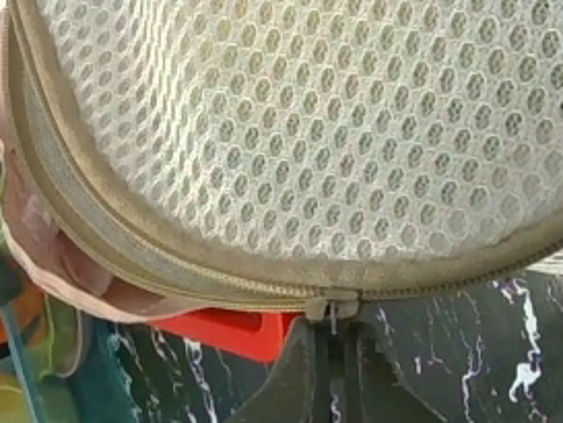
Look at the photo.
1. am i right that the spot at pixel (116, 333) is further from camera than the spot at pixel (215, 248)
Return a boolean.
True
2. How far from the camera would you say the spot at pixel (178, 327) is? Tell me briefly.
Depth: 37.9 centimetres.
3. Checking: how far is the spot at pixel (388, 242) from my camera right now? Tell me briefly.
12.8 centimetres or so.
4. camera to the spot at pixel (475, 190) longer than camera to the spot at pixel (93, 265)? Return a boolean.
False
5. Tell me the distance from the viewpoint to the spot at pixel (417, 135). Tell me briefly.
Looks like 12.6 centimetres.
